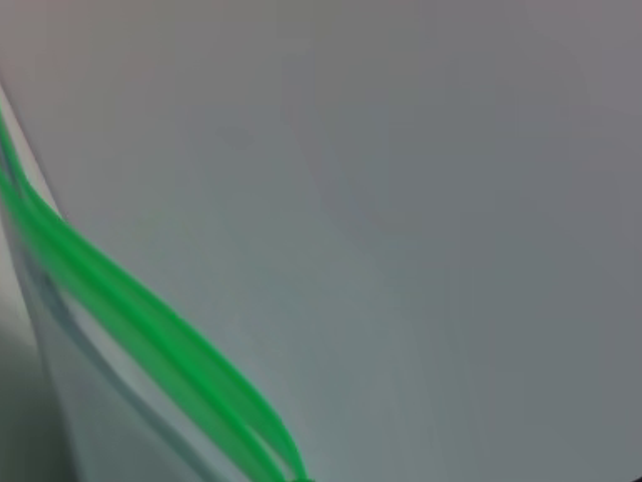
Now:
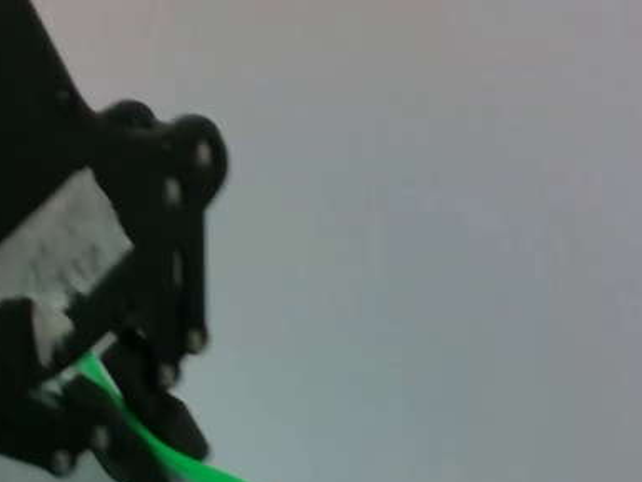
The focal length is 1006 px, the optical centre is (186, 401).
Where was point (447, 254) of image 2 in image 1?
[457, 172]
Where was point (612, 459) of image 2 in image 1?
[601, 382]
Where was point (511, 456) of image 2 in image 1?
[502, 375]
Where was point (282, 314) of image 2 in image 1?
[287, 225]
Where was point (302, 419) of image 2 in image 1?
[299, 331]
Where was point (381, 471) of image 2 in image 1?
[373, 384]
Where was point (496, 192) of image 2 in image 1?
[510, 112]
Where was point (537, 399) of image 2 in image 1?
[533, 320]
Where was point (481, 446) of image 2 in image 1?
[473, 364]
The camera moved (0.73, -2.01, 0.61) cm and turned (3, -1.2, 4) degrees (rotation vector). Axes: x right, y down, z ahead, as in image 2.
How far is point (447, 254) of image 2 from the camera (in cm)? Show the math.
Match in image 1: (457, 172)
Lens distortion: small
With the camera's turn undone = (457, 172) rotated by (-3, 1.2, -4) degrees = (462, 207)
Shift in y = 207 - 254 = -47 px
Pixels from centre = 207 - 401 = -194 px
Depth = (focal length * move down - pixels from centre * move ahead) / shift = (1006 * (-2.01) - (-194) * 0.61) / (-47) = (-2022.06 - (-118.34)) / (-47) = -1903.72 / (-47) = 40.5 cm
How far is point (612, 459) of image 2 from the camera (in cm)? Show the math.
Match in image 1: (601, 382)
Lens distortion: small
With the camera's turn undone = (601, 382) rotated by (-3, 1.2, -4) degrees = (625, 405)
Shift in y = 405 - 459 = -54 px
Pixels from centre = 405 - 401 = 4 px
Depth = (focal length * move down - pixels from centre * move ahead) / shift = (1006 * (-2.01) - 4 * 0.61) / (-54) = (-2022.06 - 2.44) / (-54) = -2024.5 / (-54) = 37.5 cm
